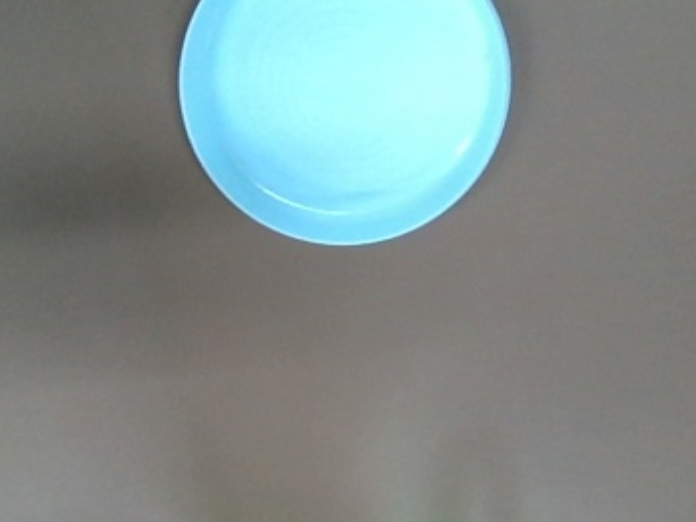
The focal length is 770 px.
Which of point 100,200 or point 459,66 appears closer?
point 459,66

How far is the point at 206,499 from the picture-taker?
61.1cm

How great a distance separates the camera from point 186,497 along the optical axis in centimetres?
60.9

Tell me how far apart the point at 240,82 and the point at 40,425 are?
304 millimetres

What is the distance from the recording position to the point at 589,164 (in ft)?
1.587

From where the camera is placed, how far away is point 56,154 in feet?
1.549

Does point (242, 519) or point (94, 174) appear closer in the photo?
point (94, 174)

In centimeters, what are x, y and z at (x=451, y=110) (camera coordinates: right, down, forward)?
(6.1, -8.8, 46.3)

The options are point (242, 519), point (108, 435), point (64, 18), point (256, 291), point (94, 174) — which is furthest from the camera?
point (242, 519)

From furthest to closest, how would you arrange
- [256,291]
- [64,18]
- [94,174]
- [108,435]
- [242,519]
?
[242,519]
[108,435]
[256,291]
[94,174]
[64,18]

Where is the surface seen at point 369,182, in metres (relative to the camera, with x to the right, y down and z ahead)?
(0.014, -0.048, 0.485)

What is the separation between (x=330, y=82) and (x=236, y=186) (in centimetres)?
8.3

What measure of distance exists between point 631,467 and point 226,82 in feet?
1.405

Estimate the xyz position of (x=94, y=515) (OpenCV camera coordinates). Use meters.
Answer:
(-0.207, 0.208, 0.617)

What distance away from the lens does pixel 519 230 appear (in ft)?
1.652

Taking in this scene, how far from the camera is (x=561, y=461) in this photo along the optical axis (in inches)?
23.62

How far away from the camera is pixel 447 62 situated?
45.0 centimetres

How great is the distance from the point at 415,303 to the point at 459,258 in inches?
1.75

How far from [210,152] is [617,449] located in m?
0.386

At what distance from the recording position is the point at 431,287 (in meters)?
0.522

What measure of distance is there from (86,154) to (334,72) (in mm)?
157

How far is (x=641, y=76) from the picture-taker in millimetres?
458

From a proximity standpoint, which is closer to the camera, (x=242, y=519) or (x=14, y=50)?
(x=14, y=50)
